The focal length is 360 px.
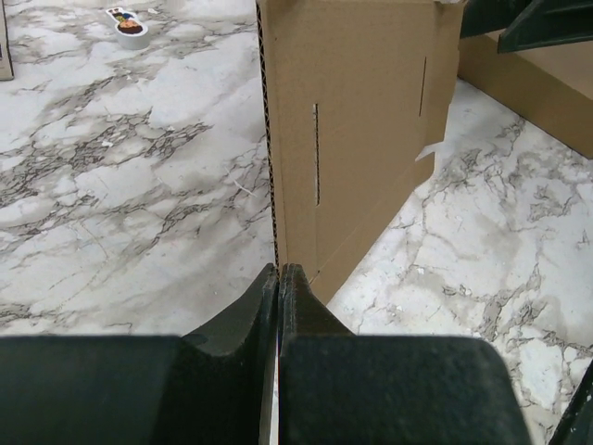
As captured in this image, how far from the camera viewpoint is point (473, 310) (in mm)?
309

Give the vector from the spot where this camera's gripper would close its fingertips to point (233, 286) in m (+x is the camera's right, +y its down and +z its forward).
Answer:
(-0.042, 0.025, 0.120)

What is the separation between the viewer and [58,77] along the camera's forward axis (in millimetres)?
330

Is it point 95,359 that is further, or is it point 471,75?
point 471,75

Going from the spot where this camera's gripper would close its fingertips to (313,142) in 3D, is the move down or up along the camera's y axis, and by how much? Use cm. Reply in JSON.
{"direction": "up", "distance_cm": 5.6}

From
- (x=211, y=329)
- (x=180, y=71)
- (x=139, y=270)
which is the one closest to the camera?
(x=211, y=329)

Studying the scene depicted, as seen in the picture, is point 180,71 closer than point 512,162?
Yes

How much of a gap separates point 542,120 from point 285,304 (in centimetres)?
51.7

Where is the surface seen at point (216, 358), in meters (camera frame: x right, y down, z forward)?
(-0.010, 0.015, 0.042)

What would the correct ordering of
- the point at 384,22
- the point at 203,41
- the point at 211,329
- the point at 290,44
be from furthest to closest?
1. the point at 203,41
2. the point at 384,22
3. the point at 290,44
4. the point at 211,329

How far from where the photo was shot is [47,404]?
0.030 meters

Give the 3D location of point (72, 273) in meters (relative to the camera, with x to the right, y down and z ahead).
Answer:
(-0.155, 0.032, 0.246)

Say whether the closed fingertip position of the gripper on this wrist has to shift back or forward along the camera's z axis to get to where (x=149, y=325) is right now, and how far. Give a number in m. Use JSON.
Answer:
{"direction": "forward", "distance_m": 0.092}

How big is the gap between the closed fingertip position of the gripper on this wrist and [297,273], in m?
0.020

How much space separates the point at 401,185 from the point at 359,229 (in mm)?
90

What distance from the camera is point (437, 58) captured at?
0.309 metres

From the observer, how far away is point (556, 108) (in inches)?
17.82

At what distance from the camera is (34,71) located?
0.326 metres

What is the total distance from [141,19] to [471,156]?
1.320 ft

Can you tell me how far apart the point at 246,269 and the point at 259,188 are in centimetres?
7.8

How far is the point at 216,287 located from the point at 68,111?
0.679ft

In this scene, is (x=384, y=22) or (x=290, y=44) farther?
(x=384, y=22)

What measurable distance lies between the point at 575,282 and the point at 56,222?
462 mm

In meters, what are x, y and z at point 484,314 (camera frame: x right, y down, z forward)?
(0.158, 0.075, 0.309)

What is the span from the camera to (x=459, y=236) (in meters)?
0.348

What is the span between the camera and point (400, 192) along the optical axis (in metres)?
0.321

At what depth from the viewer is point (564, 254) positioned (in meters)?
0.371
